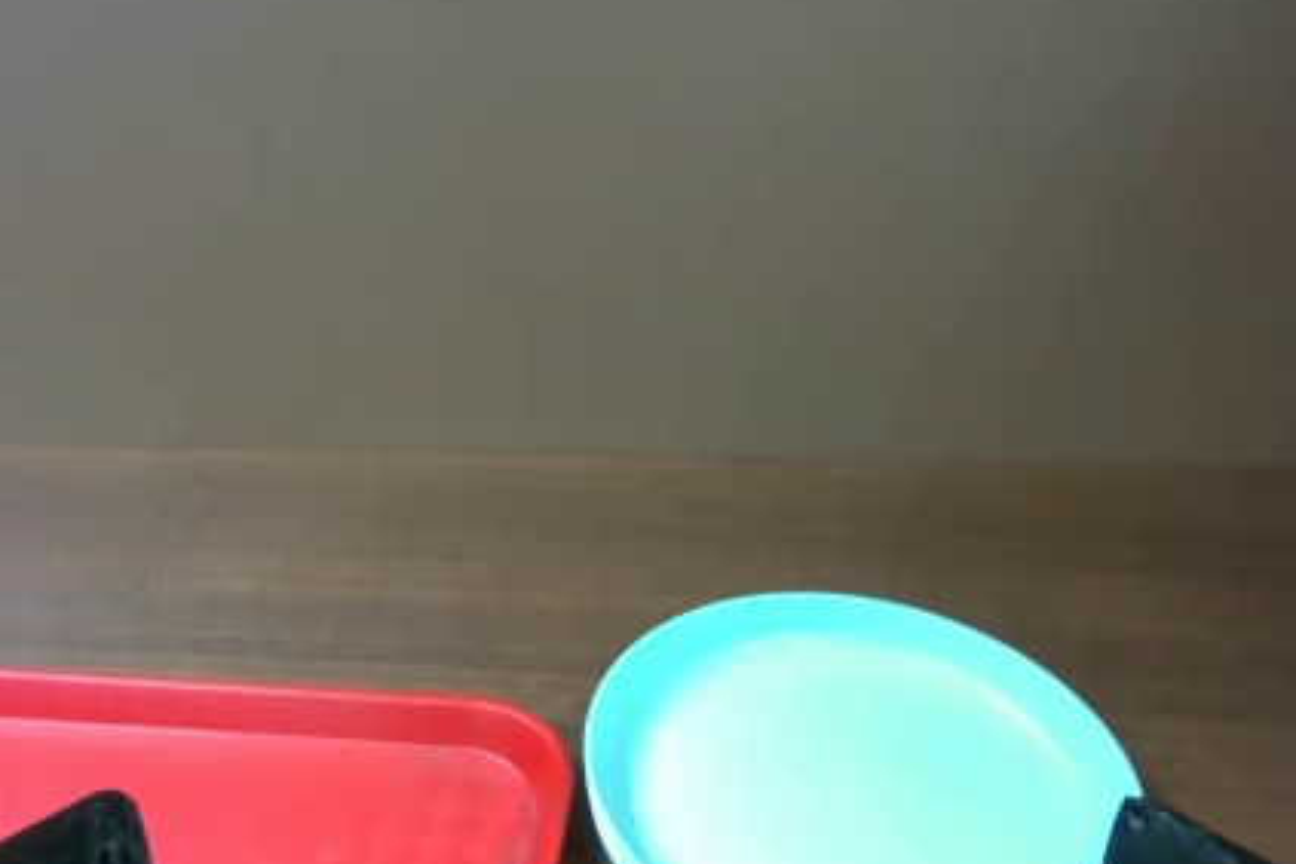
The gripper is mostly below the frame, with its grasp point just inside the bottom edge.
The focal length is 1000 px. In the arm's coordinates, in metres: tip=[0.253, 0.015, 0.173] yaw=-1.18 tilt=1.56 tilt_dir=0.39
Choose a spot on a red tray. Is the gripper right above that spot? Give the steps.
Red tray: pixel (350, 807)
Spot straight below the gripper: below the picture
Gap right in the picture: about -0.103 m
Gap up in the picture: about 0.201 m
Picture right, in the arm's axes = (cos(yaw), sin(yaw)) = (cos(-1.18), sin(-1.18)) = (0.381, -0.925)
Picture up, in the arm's axes = (-sin(yaw), cos(yaw)) = (0.925, 0.381)
Move = gap right * picture right + gap up * picture up = -0.103 * (0.381, -0.925) + 0.201 * (0.925, 0.381) = (0.147, 0.172) m
New position = tip + move = (0.253, 0.015) + (0.147, 0.172) = (0.400, 0.187) m
Distance to move = sqrt(0.147^2 + 0.172^2) = 0.226 m
Lined up (within 0.02 m)? 0.226 >= 0.02, so no
